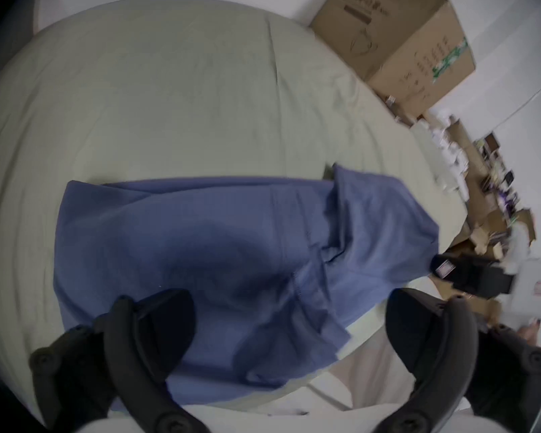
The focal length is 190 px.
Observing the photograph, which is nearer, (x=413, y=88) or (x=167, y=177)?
(x=167, y=177)

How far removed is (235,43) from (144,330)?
43.9 centimetres

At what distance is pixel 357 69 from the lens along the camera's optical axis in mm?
529

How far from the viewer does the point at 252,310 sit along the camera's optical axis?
0.130 meters

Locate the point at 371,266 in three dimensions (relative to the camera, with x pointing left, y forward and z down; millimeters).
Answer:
(-104, 176, 53)

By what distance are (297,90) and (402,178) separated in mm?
273

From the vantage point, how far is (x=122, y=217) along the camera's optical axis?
114 mm

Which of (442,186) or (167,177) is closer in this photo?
(167,177)

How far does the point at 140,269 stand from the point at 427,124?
0.885 meters

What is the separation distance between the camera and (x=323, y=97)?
30.2 cm

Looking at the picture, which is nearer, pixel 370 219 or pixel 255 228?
pixel 255 228

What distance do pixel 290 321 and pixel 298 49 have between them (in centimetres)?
58.6

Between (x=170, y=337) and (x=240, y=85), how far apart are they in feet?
0.917

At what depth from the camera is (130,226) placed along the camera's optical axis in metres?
0.115

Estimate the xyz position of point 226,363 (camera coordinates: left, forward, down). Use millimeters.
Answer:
(34, 112, 106)

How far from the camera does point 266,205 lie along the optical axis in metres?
0.164

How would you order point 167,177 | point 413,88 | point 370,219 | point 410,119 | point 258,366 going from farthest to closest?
point 410,119 > point 413,88 > point 370,219 > point 167,177 > point 258,366

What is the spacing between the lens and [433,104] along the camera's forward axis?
2.053 ft

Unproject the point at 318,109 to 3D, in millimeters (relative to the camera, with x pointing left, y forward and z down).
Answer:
(-76, 275, -176)

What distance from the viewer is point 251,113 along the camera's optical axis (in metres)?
0.209

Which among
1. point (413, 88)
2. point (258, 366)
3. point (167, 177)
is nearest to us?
point (258, 366)

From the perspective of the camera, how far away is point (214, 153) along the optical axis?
0.560 feet

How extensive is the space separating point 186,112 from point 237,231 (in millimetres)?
141
